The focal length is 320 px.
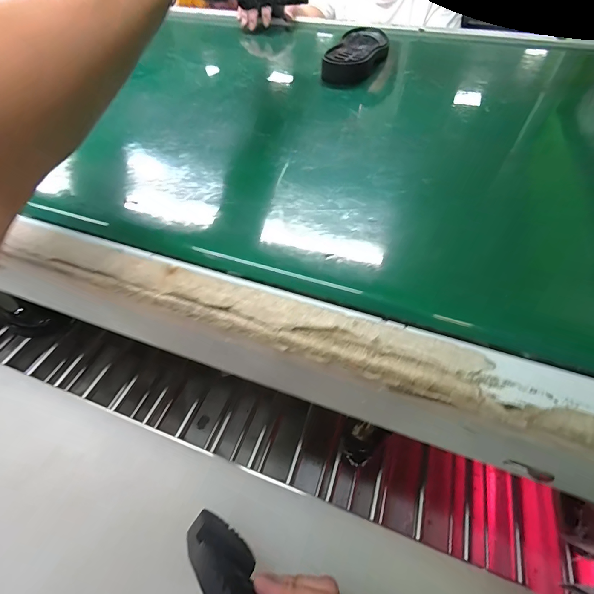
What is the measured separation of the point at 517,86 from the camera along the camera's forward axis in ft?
2.435

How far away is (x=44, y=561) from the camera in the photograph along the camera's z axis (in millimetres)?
393

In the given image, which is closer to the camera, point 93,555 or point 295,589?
point 295,589

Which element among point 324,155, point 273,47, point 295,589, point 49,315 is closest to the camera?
point 295,589

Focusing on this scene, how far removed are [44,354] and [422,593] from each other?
731 millimetres

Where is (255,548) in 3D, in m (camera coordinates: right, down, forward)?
(-0.058, 0.356, 0.449)

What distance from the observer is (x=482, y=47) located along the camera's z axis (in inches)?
25.52

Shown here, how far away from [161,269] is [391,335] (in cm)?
16.9

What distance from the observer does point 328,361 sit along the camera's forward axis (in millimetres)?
191

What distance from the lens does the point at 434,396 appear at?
0.178m

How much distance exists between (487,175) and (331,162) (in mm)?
783

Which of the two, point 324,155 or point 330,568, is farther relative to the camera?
point 330,568

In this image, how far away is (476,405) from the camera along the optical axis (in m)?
0.172

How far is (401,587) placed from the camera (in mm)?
379

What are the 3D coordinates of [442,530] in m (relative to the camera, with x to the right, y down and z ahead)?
(0.287, 0.459, 0.623)

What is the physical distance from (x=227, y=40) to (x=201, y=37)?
55 mm

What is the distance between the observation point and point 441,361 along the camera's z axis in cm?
18.7

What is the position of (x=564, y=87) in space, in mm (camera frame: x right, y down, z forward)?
(567, -444, 671)

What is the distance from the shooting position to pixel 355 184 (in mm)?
321

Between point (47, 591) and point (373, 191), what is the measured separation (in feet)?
1.934

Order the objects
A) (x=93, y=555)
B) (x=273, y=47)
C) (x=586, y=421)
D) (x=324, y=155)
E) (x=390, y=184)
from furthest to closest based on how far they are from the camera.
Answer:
(x=273, y=47), (x=93, y=555), (x=324, y=155), (x=390, y=184), (x=586, y=421)

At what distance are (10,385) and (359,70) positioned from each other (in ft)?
2.538

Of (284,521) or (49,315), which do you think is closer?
(284,521)
